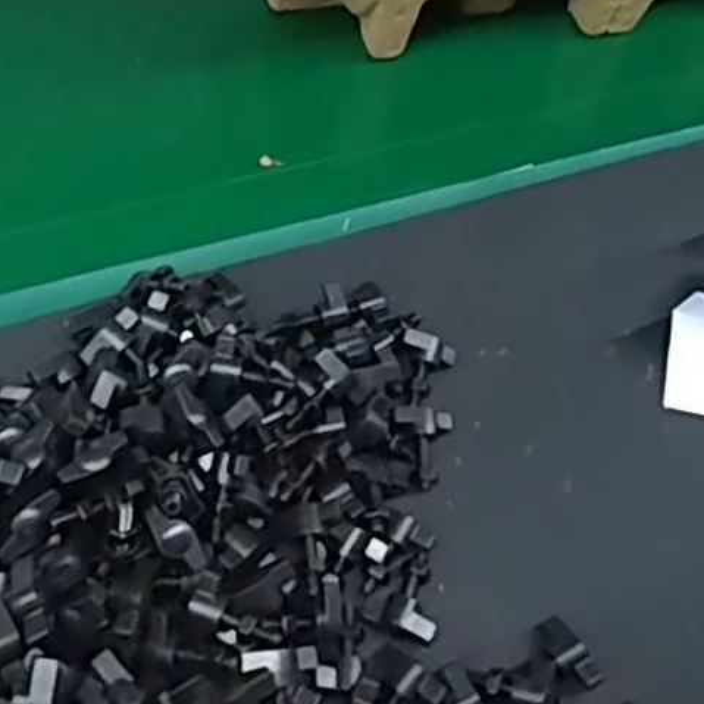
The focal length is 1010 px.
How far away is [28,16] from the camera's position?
3.285 feet

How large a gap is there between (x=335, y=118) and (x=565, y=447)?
0.262m

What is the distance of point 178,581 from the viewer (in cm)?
34.7

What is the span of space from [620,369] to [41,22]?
2.602 feet

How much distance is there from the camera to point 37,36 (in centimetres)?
101.2

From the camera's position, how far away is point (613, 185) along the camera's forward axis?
1.568 feet

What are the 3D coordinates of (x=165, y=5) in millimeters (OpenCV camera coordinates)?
(-194, -359, 1010)

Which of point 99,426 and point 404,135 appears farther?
point 404,135

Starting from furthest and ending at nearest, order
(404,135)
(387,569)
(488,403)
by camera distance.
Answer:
(404,135), (488,403), (387,569)

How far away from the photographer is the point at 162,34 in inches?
40.28

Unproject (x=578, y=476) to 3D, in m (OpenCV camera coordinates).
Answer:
(0.089, 0.049, 0.409)

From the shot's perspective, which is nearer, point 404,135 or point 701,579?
point 701,579

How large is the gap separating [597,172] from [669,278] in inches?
2.41

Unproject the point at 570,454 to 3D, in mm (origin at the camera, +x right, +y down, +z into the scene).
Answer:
(87, 40, 414)

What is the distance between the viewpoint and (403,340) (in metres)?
0.413

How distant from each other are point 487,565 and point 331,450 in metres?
0.072

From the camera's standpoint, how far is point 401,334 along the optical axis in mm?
413

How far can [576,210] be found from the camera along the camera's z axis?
473 mm

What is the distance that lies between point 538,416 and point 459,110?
0.797 ft

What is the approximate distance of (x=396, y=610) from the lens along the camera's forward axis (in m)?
0.365

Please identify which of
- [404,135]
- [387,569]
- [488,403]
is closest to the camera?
[387,569]

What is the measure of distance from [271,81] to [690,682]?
0.384 meters

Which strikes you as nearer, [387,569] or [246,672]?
[246,672]
